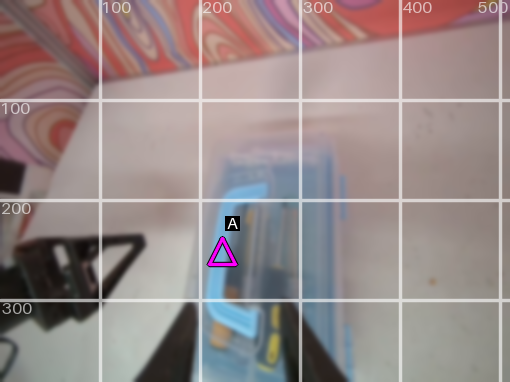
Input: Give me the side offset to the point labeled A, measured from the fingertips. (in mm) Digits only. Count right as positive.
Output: -10
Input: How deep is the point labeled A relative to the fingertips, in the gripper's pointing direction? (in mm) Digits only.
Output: 105
